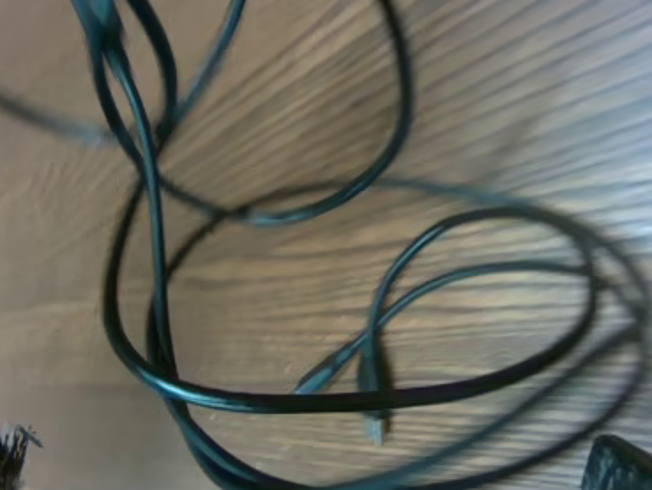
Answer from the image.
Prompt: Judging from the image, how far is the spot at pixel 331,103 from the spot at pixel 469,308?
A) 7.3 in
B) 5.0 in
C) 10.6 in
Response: B

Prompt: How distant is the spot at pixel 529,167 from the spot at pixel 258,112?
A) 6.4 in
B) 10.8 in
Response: A

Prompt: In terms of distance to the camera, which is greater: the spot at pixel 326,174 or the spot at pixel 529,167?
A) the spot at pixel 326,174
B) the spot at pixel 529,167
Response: A

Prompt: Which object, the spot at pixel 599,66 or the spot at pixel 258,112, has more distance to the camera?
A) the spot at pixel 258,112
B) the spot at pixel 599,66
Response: A

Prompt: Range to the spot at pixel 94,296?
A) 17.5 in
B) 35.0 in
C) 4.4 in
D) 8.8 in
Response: A

